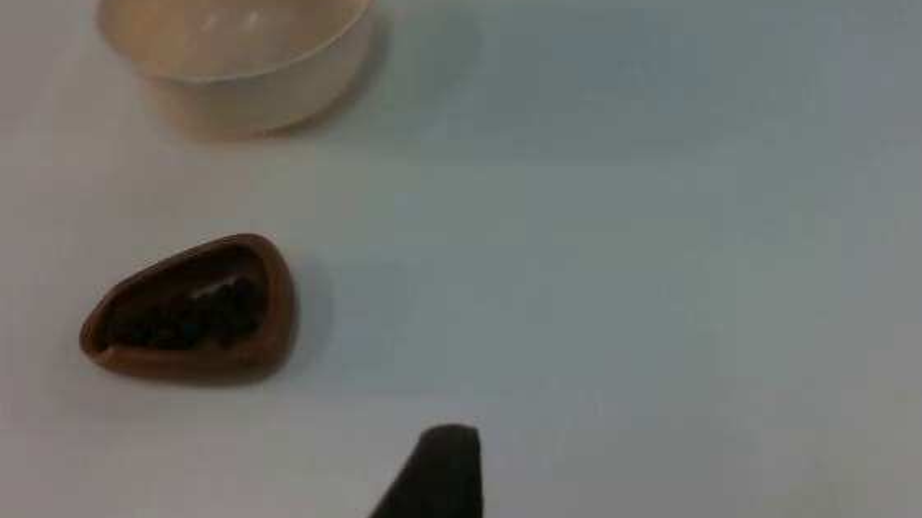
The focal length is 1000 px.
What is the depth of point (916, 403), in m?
0.432
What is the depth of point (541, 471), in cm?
42.1
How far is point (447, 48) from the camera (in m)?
0.602
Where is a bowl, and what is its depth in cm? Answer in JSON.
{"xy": [239, 12], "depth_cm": 60.0}
